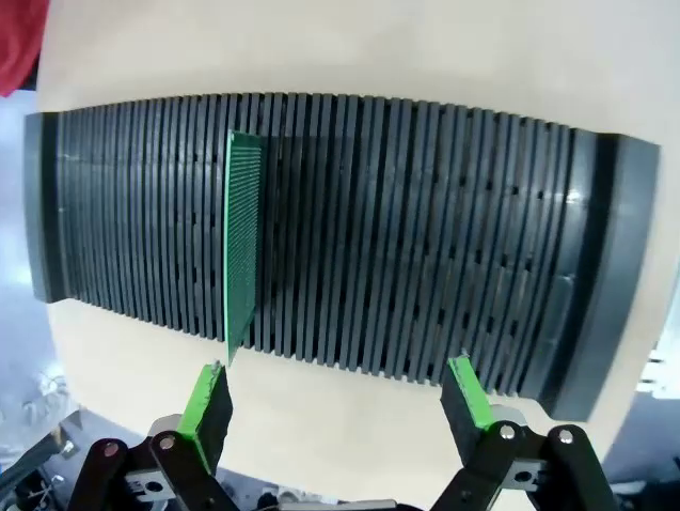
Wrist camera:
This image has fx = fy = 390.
Q: Let me know the depth of point <590, 382>. In mm, please. Spell it out.
A: one hundred ninety-seven millimetres
Q: Give me the range from the camera to point <169, 17>. In mm, please. Spell it out.
A: two hundred forty-five millimetres
Q: how much further back is point <29, 333> compared to point <361, 326>
In mm, please. Spell it out.
A: one thousand three hundred ninety-seven millimetres
Q: Tell me how far into the scene point <359, 297> sits, measured from the camera. In mm, please. Spell it out.
A: two hundred forty-one millimetres
Q: Is point <31, 233> less than 100 millimetres out from the lens? Yes or no?
A: no
Q: Check whether the distance from the camera to point <167, 283> is below 130 millimetres. Yes or no?
A: no
